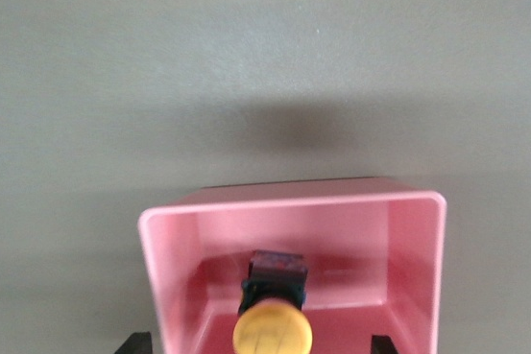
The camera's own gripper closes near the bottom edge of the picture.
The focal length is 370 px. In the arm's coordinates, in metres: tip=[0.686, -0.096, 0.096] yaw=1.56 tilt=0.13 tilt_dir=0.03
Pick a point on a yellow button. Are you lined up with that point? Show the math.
Yellow button: at (273, 333)
Where the gripper would land: (266, 327)
Gap right in the image ≈ 0.004 m
Gap up in the image ≈ -0.003 m
Image right, in the arm's axes = (cos(yaw), sin(yaw)) = (cos(1.56), sin(1.56)) = (0.011, 1.000)
Image up, in the arm's axes = (-sin(yaw), cos(yaw)) = (-1.000, 0.011)
Move = gap right × image right + gap up × image up = 0.004 × (0.011, 1.000) + (-0.003) × (-1.000, 0.011) = (0.003, 0.004) m
New position = tip + move = (0.686, -0.096) + (0.003, 0.004) = (0.689, -0.092) m
Length of the move = √(0.003² + 0.004²) = 0.005 m
Lined up (within 0.02 m)? 0.005 < 0.02, so yes
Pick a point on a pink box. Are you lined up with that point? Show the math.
Pink box: at (367, 234)
Where the gripper would land: (266, 327)
Gap right in the image ≈ 0.066 m
Gap up in the image ≈ 0.018 m
Image right, in the arm's axes = (cos(yaw), sin(yaw)) = (cos(1.56), sin(1.56)) = (0.011, 1.000)
Image up, in the arm's axes = (-sin(yaw), cos(yaw)) = (-1.000, 0.011)
Move = gap right × image right + gap up × image up = 0.066 × (0.011, 1.000) + 0.018 × (-1.000, 0.011) = (-0.017, 0.066) m
New position = tip + move = (0.686, -0.096) + (-0.017, 0.066) = (0.669, -0.030) m
Length of the move = √((-0.017)² + 0.066²) = 0.068 m
Lined up (within 0.02 m)? 0.068 ≥ 0.02, so no
